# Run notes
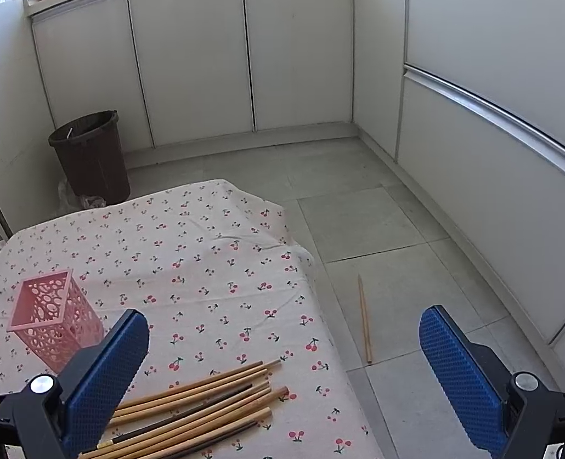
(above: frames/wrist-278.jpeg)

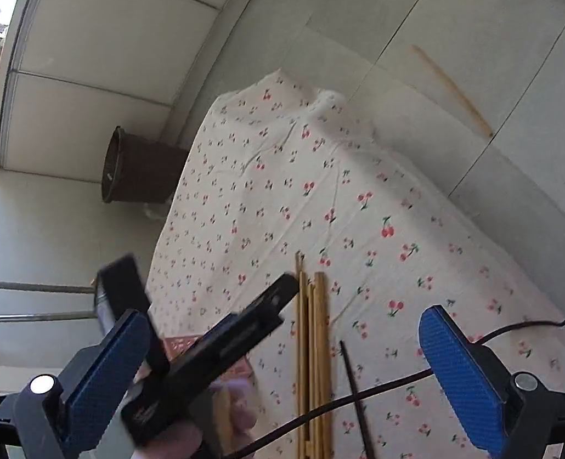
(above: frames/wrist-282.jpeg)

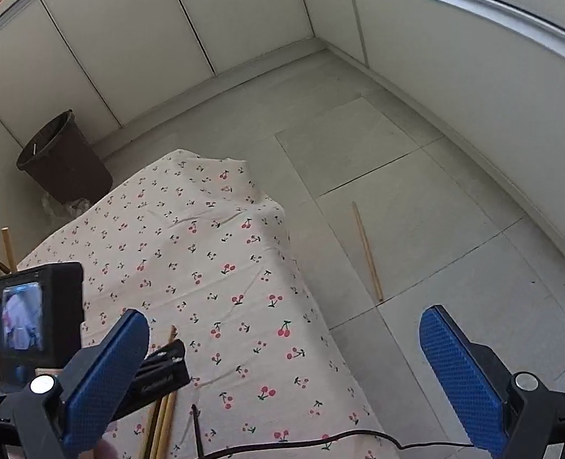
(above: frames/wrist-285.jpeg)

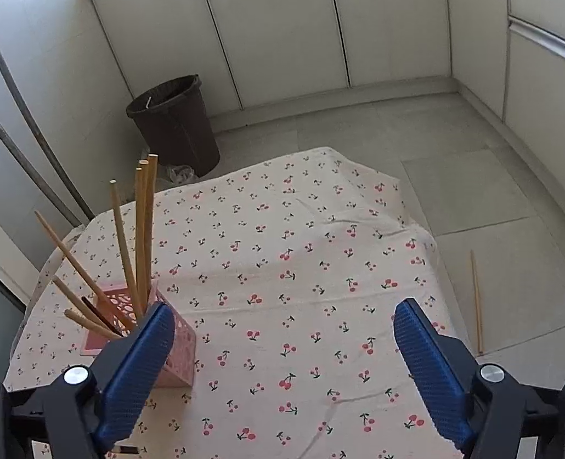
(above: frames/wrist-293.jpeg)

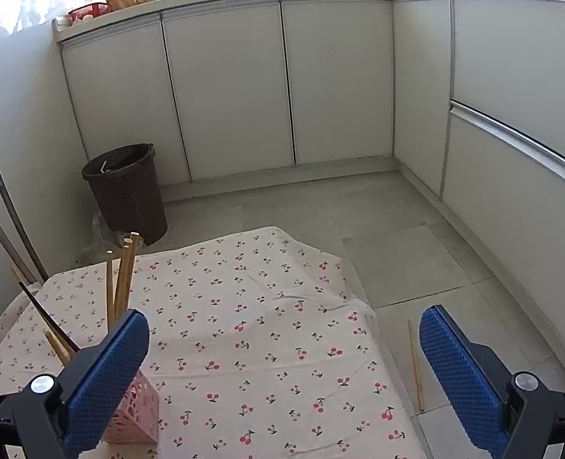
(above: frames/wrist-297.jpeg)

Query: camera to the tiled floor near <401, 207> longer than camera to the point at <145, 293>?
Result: yes
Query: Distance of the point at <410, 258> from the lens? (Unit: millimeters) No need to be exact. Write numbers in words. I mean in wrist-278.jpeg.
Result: eight hundred eleven millimetres
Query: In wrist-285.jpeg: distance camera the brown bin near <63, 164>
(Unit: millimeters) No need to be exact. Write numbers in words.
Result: eight hundred sixty-eight millimetres
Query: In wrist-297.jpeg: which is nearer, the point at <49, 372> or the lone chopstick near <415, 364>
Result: the point at <49, 372>
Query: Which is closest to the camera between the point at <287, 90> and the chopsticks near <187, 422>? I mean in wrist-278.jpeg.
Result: the chopsticks near <187, 422>
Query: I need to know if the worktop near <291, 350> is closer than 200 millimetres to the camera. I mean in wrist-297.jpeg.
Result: no
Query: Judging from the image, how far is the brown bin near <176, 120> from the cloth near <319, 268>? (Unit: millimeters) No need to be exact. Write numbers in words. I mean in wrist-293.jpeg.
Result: seven hundred forty millimetres
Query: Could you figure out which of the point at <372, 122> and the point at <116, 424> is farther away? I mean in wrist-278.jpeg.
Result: the point at <372, 122>
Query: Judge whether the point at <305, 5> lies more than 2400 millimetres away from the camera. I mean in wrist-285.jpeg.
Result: no
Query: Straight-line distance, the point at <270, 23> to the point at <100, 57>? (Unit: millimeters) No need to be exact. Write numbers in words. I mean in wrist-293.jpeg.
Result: five hundred ninety-six millimetres
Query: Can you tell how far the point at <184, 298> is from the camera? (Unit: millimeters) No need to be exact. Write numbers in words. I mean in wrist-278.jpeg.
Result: four hundred ten millimetres
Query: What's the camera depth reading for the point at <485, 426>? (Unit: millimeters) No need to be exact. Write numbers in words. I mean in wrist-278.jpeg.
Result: sixty-two millimetres
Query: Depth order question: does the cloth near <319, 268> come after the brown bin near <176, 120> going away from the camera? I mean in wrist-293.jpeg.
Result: no
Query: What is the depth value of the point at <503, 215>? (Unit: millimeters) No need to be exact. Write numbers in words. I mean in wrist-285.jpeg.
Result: five hundred eighty-five millimetres
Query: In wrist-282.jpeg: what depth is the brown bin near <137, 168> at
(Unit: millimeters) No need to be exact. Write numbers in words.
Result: nine hundred eighty-two millimetres
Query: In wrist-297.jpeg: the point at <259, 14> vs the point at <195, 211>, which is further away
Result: the point at <195, 211>
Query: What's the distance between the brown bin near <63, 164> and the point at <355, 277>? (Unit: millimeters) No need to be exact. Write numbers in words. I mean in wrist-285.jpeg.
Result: eight hundred ninety-four millimetres
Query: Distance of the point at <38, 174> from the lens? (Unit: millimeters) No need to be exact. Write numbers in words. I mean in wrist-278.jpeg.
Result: nine hundred forty-three millimetres
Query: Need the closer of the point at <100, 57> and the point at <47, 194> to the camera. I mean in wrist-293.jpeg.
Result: the point at <47, 194>
